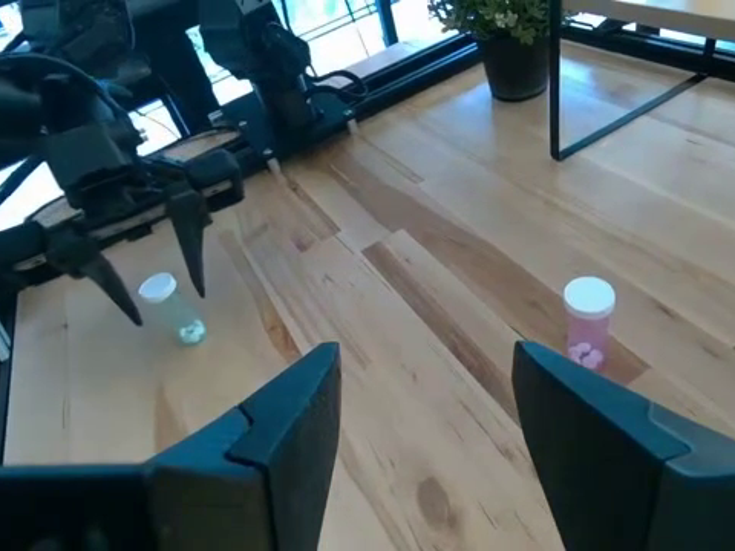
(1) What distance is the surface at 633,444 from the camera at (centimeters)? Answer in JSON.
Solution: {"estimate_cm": 6.2}
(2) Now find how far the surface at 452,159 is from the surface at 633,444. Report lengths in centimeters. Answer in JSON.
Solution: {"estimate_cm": 47.0}
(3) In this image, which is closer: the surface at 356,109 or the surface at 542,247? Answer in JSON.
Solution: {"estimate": "surface at 542,247"}
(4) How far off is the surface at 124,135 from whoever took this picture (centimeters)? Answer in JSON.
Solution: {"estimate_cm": 34.6}
